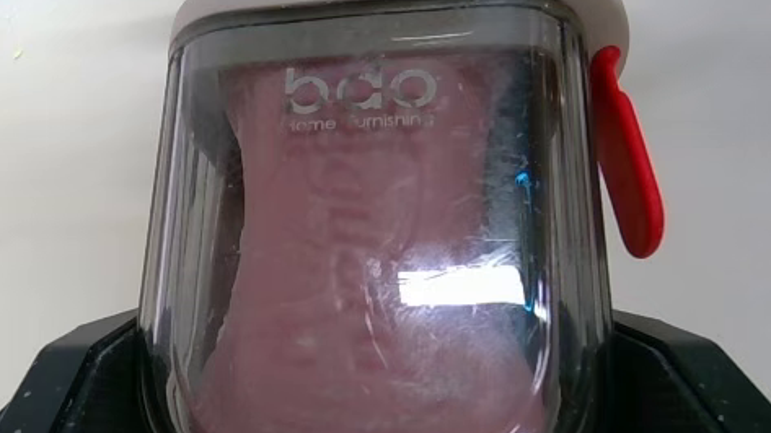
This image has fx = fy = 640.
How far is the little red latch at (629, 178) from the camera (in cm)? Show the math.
Actual size ≈ 3.2 cm
Endpoints: (593, 57), (652, 253)
Size in the image = sqrt((652 - 593)^2 + (253 - 57)^2) = 205 px
Depth = focal length * actual size / size in the image = 640 * 3.2 / 205 = 10.0 cm
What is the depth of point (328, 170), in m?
0.088
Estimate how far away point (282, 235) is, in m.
0.087
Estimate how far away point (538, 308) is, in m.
0.080
